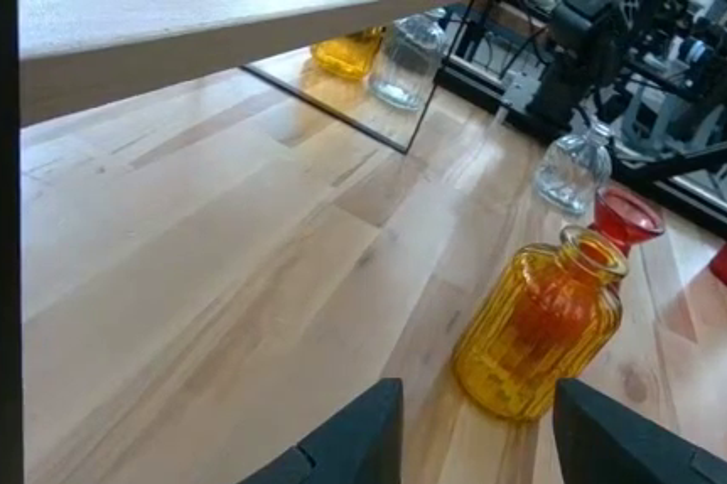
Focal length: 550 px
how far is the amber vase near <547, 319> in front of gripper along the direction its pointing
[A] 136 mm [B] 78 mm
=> [A]
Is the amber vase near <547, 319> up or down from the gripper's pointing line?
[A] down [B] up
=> [A]
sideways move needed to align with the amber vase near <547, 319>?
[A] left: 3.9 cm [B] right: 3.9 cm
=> [B]
